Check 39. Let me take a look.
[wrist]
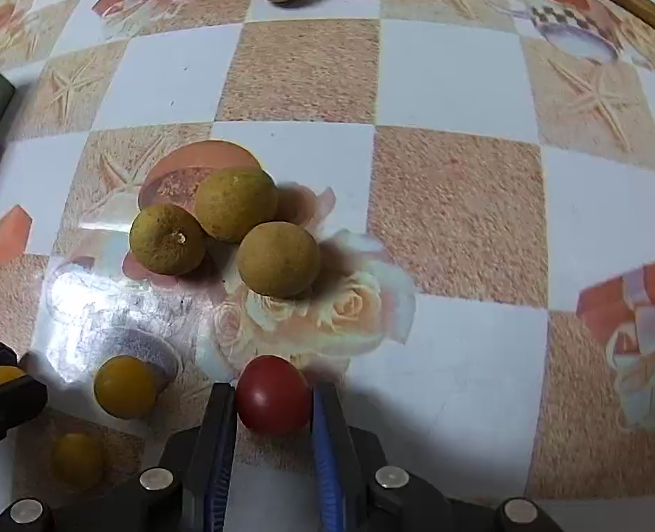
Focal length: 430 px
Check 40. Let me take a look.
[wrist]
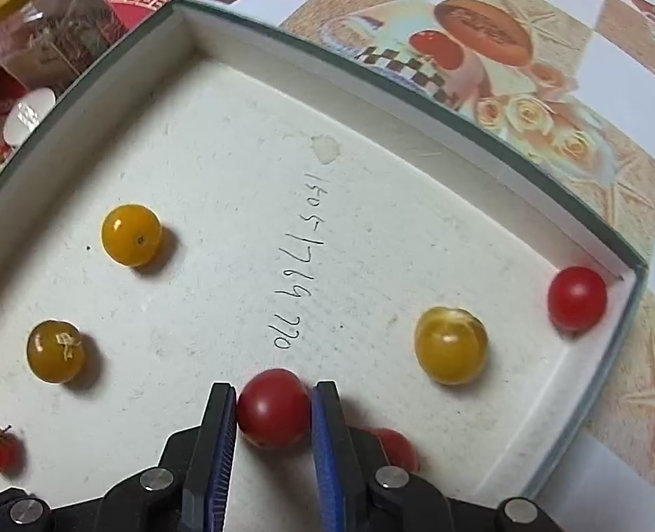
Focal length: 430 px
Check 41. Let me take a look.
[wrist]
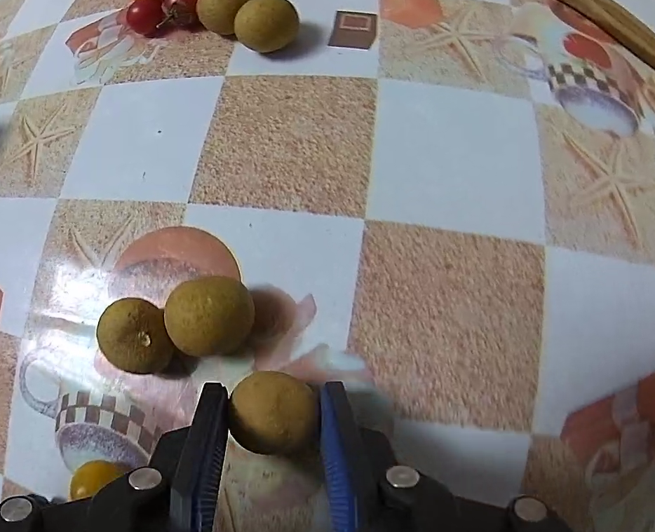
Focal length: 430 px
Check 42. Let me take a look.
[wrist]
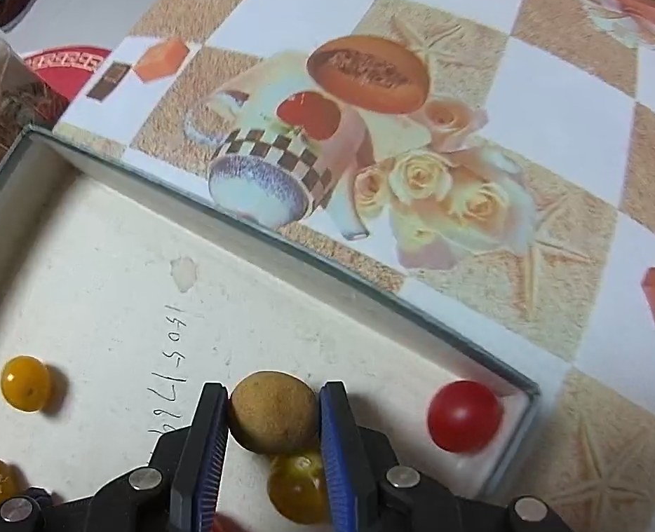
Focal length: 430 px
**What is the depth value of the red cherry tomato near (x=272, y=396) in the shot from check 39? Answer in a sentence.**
The z-distance from the camera to the red cherry tomato near (x=272, y=396) in the shot from check 39 is 11.2 centimeters.

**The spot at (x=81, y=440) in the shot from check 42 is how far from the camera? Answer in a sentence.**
Measured from the camera, the spot at (x=81, y=440) in the shot from check 42 is 13.4 centimeters away.

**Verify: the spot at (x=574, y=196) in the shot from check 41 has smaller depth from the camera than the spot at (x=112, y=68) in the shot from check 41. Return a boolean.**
True

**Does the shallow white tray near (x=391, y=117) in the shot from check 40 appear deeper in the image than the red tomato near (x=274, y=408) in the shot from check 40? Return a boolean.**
True

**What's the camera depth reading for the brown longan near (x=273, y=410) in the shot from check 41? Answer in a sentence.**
Seen from the camera, the brown longan near (x=273, y=410) in the shot from check 41 lies at a depth of 10.9 centimeters.

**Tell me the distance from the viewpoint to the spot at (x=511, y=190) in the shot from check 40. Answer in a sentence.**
The depth of the spot at (x=511, y=190) in the shot from check 40 is 13.3 centimeters.

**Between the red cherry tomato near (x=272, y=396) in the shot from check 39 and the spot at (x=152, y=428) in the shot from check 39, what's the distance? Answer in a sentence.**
The vector from the red cherry tomato near (x=272, y=396) in the shot from check 39 to the spot at (x=152, y=428) in the shot from check 39 has a length of 5.7 centimeters.

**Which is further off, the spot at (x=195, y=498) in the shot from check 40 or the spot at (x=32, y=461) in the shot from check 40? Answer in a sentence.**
Looking at the spot at (x=195, y=498) in the shot from check 40 and the spot at (x=32, y=461) in the shot from check 40, the one further back is the spot at (x=32, y=461) in the shot from check 40.

